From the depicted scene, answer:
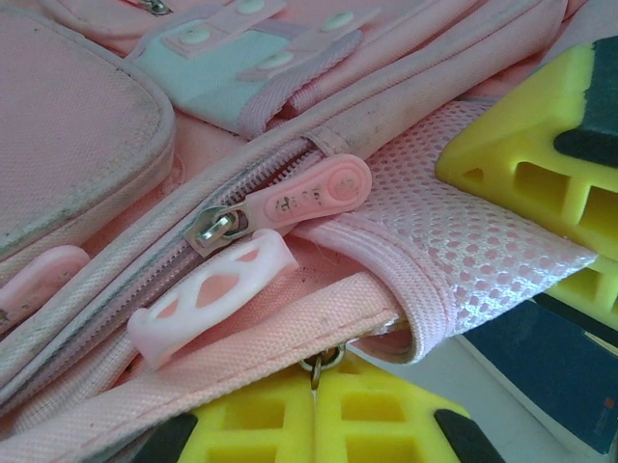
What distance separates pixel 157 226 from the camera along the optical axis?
8.9 centimetres

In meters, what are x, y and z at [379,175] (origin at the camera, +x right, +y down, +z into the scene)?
(0.018, -0.015, 0.101)

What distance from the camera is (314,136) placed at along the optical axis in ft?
0.31

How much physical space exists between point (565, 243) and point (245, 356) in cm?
6.5

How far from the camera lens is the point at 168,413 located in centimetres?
6.4

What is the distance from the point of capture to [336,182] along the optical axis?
88 mm

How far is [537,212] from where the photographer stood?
76mm

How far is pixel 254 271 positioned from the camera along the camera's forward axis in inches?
2.89

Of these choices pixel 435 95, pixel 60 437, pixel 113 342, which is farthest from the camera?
pixel 435 95

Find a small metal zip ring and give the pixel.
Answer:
(323, 363)

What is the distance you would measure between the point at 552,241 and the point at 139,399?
8.3 centimetres

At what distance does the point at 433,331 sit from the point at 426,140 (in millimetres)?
58

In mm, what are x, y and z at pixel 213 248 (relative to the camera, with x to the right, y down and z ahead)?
(-22, 4, 87)

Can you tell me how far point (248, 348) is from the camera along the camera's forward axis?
6.9 cm

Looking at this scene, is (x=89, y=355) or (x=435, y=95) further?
(x=435, y=95)

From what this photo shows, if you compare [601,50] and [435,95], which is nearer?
[601,50]

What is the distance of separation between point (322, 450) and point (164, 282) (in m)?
0.05

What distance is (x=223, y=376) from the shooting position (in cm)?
6.7
